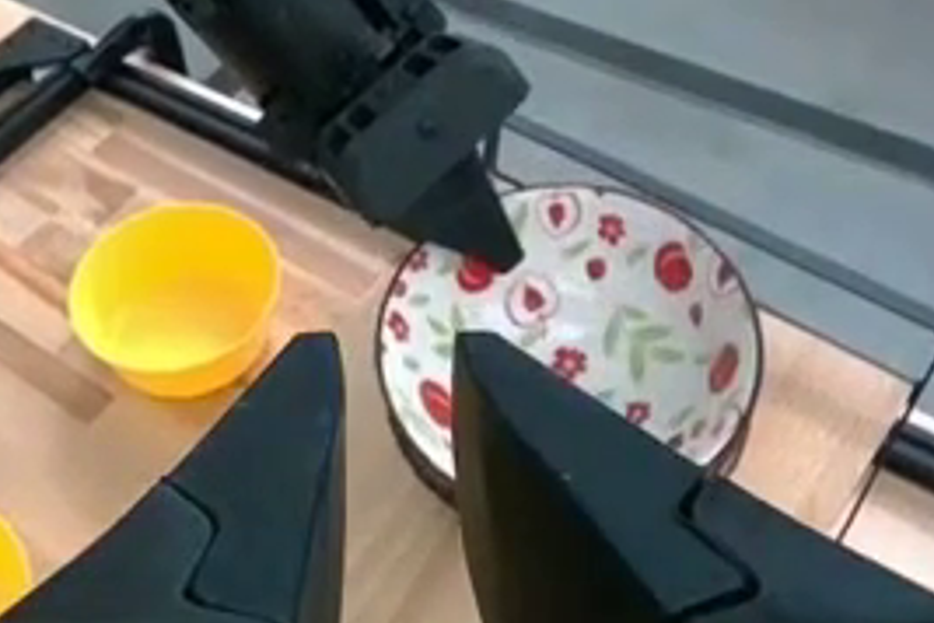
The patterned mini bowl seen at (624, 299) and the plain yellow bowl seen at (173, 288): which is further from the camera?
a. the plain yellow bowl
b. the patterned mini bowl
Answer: a
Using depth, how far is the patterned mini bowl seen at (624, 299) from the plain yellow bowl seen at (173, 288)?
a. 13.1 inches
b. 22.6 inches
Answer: a
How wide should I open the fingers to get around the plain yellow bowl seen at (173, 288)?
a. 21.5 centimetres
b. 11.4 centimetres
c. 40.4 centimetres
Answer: b
